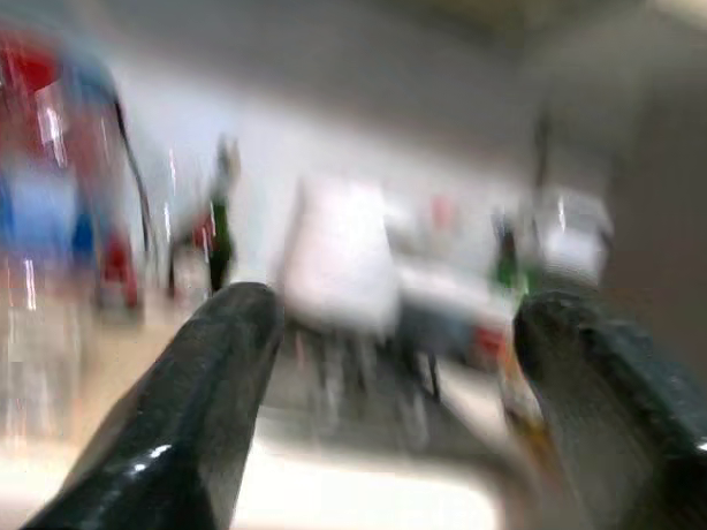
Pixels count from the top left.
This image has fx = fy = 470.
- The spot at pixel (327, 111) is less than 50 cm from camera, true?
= no
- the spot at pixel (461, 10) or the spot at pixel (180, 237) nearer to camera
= spot at pixel (180, 237)
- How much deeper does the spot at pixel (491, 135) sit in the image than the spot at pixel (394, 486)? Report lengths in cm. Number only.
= 57.3
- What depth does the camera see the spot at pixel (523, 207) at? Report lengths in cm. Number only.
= 93.8
